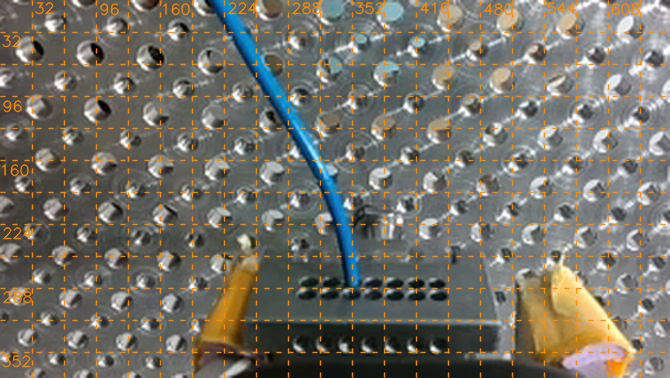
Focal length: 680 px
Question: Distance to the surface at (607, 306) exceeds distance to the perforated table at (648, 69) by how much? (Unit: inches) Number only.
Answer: 1.7

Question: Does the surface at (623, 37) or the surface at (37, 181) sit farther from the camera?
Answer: surface at (37, 181)

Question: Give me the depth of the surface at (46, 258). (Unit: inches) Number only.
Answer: 11.0

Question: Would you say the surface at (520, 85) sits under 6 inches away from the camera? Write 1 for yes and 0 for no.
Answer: 0

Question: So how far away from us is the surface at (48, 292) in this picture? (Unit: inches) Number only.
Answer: 11.3

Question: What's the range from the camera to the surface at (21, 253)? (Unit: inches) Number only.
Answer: 11.0

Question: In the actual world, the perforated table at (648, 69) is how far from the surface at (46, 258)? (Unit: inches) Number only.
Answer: 9.3

